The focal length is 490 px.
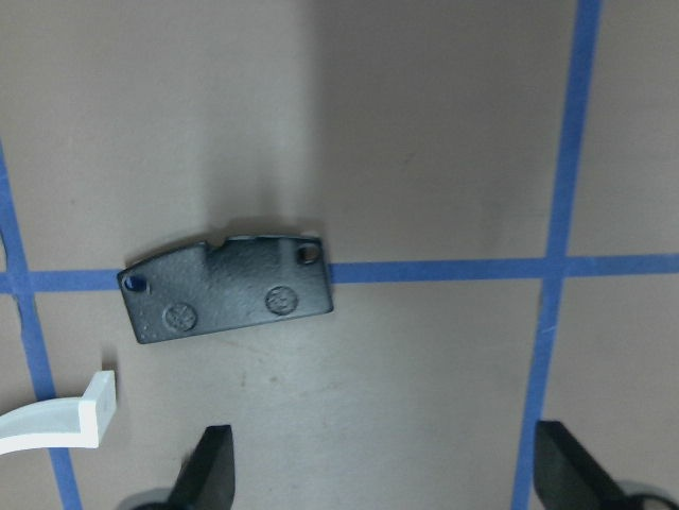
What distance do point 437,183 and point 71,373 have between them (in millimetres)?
194

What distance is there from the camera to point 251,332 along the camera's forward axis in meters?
0.23

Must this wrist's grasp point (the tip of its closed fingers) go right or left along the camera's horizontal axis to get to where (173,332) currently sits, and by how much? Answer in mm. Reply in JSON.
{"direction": "left", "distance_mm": 88}

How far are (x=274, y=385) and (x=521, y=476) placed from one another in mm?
145

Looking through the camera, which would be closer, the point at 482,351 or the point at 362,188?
the point at 362,188

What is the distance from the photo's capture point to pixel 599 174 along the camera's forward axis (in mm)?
216

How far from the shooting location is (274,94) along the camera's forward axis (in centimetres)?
19.9

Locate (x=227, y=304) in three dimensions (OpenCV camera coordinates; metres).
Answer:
(-0.051, 0.021, 0.217)

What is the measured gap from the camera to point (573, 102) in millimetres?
205

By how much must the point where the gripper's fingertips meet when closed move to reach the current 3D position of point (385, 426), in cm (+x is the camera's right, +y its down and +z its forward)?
(1.0, 3.0, 9.3)

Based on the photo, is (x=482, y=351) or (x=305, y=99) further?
(x=482, y=351)

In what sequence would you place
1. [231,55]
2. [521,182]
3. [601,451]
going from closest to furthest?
[231,55]
[521,182]
[601,451]

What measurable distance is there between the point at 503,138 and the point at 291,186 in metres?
0.09

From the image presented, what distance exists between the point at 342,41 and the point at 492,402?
0.18m

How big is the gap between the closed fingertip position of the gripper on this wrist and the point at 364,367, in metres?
0.08

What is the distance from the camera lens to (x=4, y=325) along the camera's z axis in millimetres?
226

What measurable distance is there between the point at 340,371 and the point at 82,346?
0.402 feet

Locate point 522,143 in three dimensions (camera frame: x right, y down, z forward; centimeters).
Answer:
(7.7, -4.8, 21.0)

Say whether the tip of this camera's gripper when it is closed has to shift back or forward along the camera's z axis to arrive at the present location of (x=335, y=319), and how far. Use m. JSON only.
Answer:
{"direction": "forward", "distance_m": 0.072}

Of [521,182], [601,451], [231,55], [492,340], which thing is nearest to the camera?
[231,55]

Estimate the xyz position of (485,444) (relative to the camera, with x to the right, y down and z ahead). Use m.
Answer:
(0.075, 0.099, 0.260)

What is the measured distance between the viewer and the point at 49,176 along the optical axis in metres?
0.20

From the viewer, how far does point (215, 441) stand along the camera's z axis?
0.13 meters

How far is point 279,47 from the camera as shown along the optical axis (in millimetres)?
193

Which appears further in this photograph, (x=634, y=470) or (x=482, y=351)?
(x=634, y=470)

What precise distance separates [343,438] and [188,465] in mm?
144

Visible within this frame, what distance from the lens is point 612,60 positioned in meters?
0.20
